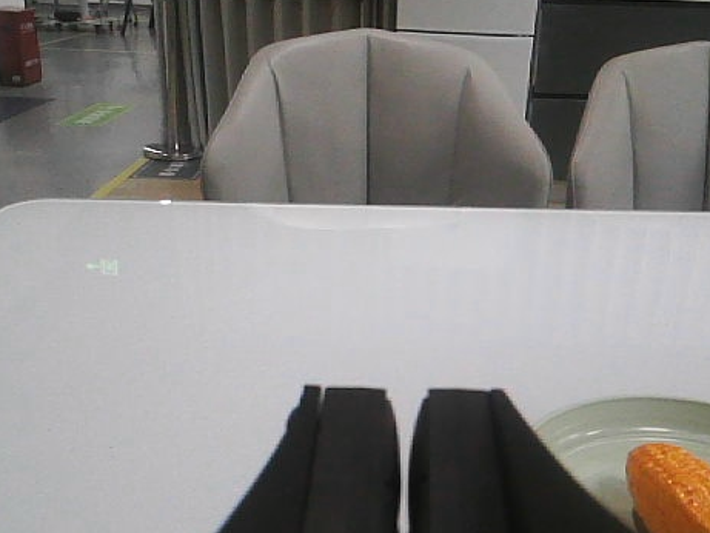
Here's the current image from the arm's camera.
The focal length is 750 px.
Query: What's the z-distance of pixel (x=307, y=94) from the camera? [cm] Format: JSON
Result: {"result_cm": 109.5}
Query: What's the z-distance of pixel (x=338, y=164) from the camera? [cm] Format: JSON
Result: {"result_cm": 112.6}
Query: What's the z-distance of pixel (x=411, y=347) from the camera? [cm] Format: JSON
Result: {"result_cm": 55.6}
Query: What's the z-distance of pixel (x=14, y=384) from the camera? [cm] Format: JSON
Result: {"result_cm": 50.8}
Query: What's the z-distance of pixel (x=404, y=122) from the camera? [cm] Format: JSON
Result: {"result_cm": 112.3}
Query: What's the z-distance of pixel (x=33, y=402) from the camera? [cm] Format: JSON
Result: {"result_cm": 48.9}
